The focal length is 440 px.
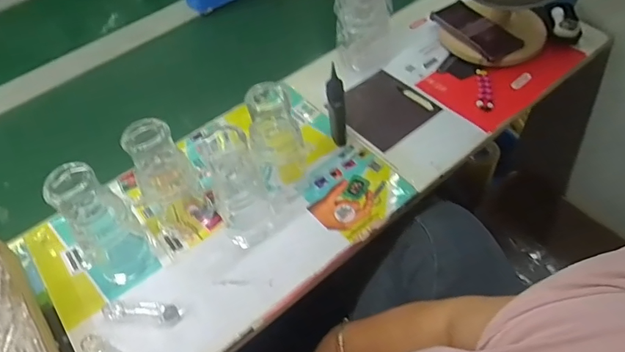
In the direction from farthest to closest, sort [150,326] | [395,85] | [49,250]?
[395,85] > [49,250] > [150,326]

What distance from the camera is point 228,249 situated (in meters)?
0.619

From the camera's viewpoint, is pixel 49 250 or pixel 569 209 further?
pixel 569 209

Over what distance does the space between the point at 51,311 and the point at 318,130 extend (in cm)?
46.1

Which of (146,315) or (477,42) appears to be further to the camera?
(477,42)

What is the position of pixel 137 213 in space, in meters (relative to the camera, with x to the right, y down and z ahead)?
(-0.258, 0.056, 0.653)

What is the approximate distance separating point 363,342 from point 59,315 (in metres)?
0.393

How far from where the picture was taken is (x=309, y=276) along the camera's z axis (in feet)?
1.923

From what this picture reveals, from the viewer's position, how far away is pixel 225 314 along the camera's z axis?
0.555 m

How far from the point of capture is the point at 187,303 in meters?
0.564

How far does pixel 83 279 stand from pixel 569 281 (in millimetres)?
570

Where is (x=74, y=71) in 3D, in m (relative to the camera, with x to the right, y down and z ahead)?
(-0.495, -0.217, 0.920)

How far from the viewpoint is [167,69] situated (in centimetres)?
95.0

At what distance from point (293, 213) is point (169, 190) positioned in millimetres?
180

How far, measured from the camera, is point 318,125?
2.474ft

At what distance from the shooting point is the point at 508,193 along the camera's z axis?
1158 mm

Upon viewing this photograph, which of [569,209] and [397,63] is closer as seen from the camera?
[397,63]

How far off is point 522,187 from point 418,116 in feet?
1.738

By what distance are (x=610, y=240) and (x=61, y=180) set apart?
43.66 inches

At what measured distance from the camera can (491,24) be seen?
2.558 ft

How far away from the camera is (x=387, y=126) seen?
795 millimetres

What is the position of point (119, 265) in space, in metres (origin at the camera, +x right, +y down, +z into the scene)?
(-0.261, 0.121, 0.601)

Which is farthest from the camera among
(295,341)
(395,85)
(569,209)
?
(569,209)
